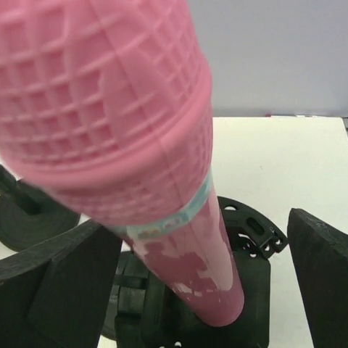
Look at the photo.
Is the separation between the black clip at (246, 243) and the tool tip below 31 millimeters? Nope.
